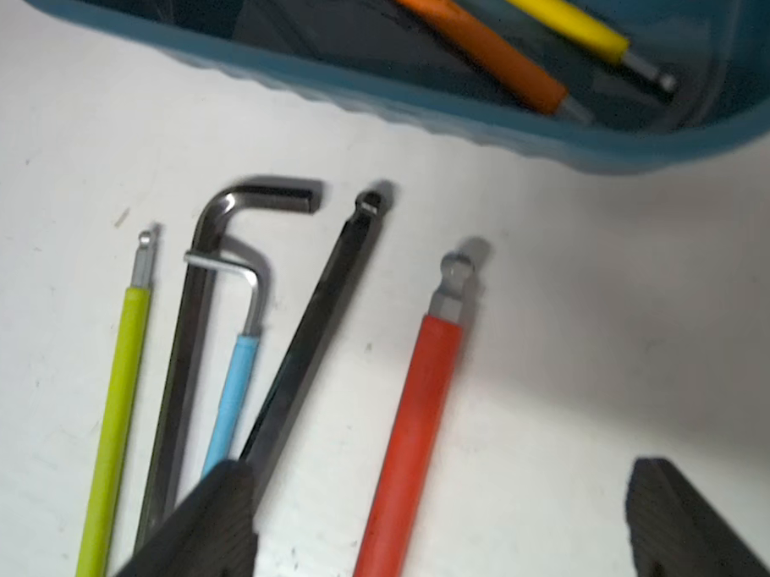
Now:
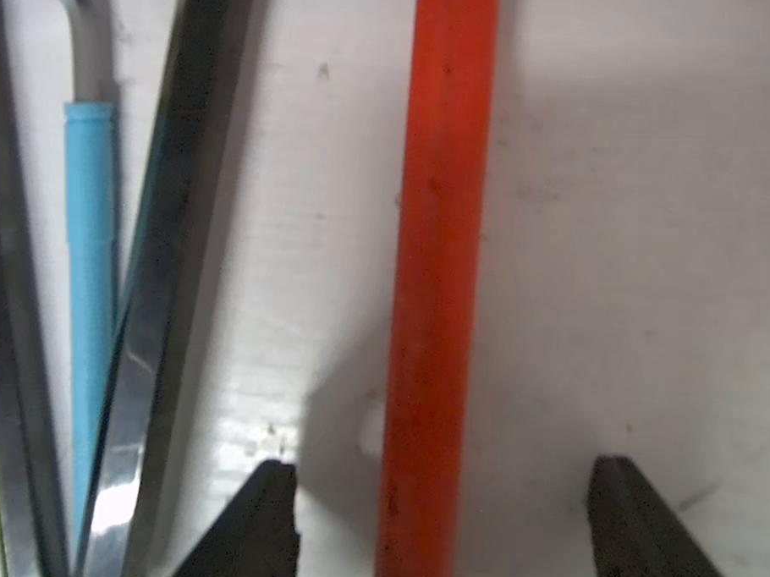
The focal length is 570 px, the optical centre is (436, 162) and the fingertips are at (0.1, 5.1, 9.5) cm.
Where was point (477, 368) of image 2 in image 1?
[415, 543]
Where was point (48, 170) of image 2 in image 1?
[217, 364]
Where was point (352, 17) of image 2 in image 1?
[389, 322]
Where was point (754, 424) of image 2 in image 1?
out of view
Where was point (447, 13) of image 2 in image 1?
[431, 344]
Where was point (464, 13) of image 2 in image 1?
[439, 346]
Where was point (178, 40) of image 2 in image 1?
[304, 324]
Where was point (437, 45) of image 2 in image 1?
[423, 358]
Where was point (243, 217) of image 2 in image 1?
[310, 418]
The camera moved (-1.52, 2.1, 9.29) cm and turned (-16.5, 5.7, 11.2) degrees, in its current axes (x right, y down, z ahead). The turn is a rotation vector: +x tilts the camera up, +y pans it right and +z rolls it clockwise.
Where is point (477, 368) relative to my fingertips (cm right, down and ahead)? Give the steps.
Same point in image 1: (415, 543)
Lens distortion: small, but non-square pixels can throw off triangulation
Depth ≈ 9.7 cm
Right of the camera ≈ 0.7 cm
Down from the camera ≈ 3.2 cm
From the fingertips = (right, down, depth) - fingertips = (0.7, 3.2, 9.7) - (0.1, 5.1, 9.5) = (0.6, -1.9, 0.2) cm
Between the fingers? maybe
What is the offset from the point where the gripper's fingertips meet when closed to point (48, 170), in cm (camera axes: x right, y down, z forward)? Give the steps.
Same point in image 1: (217, 364)
Lens distortion: small
Without the rotation = (217, 364) rotated by (16.5, -5.7, -11.2) degrees = (194, 239)
Parallax in x = 194 - 48 = 146 px
Pixels from centre = 194 - 436 = -242 px
Depth = (focal length * move right - pixels from centre * move ahead) / parallax = (570 * (-1.52) - (-242) * 9.29) / 146 = (-866.4 - (-2248.18)) / 146 = 1381.78 / 146 = 9.5 cm
Right of the camera = (x - centre x) * depth / focal length = (48 - 436) * 9.5 / 570 = -6.5 cm
Down from the camera = (y - centre y) * depth / focal length = (170 - 162) * 9.5 / 570 = 0.1 cm
From the fingertips = (right, down, depth) - fingertips = (-6.5, 0.1, 9.5) - (0.1, 5.1, 9.5) = (-6.6, -5.0, 0.0) cm
Between the fingers? no
